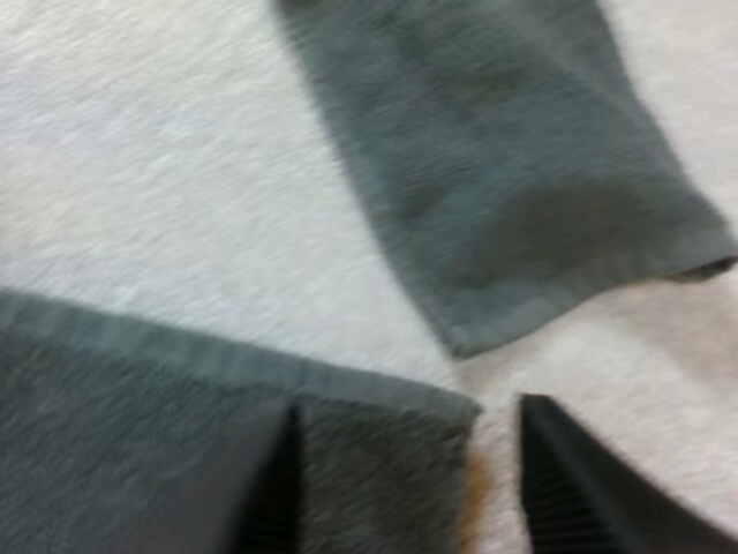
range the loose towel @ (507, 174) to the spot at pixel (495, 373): 7.5 cm
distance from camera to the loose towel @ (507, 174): 25.7 cm
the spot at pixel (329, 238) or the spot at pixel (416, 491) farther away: the spot at pixel (329, 238)
